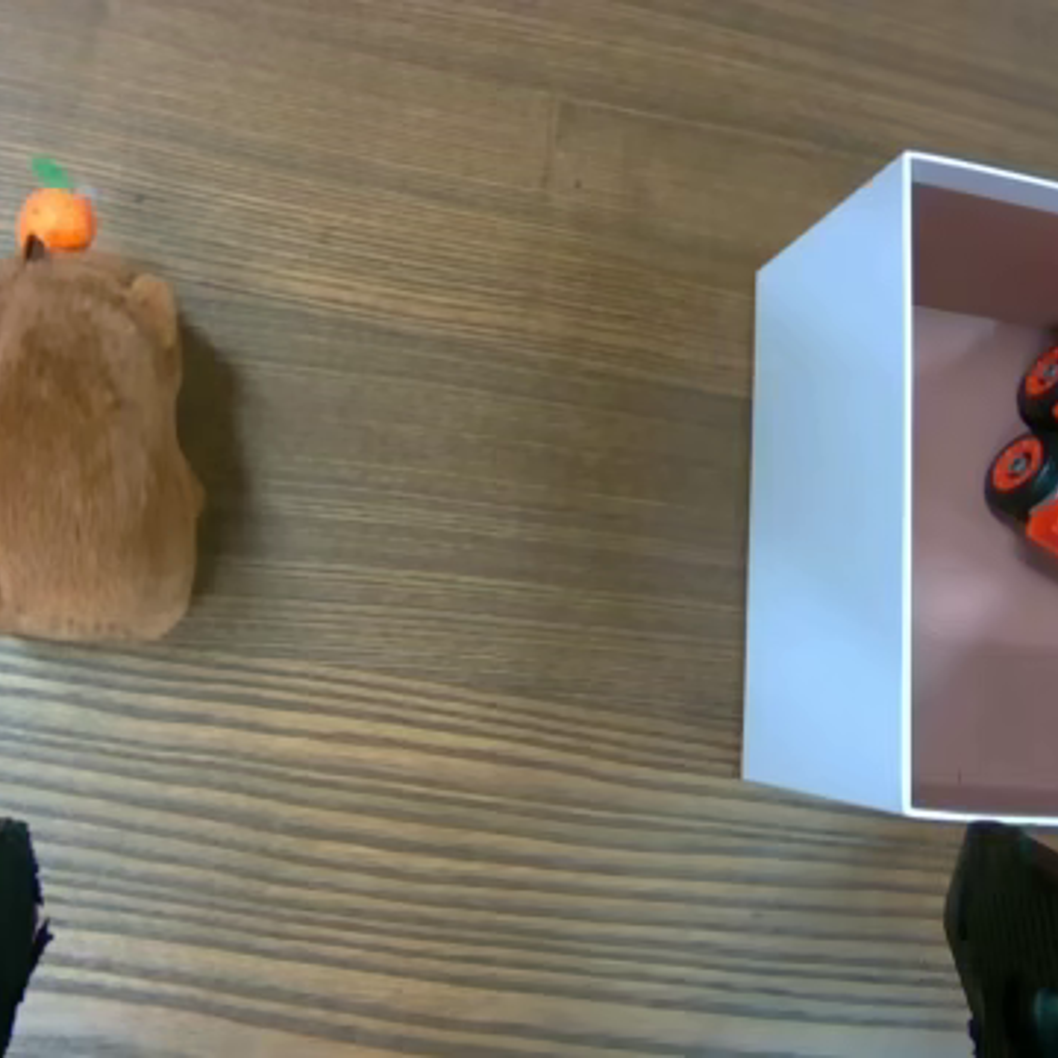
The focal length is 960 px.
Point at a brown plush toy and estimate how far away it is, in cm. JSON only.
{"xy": [30, 495], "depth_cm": 21.9}
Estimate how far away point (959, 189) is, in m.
0.294
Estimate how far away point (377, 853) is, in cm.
30.6
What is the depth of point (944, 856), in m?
0.350
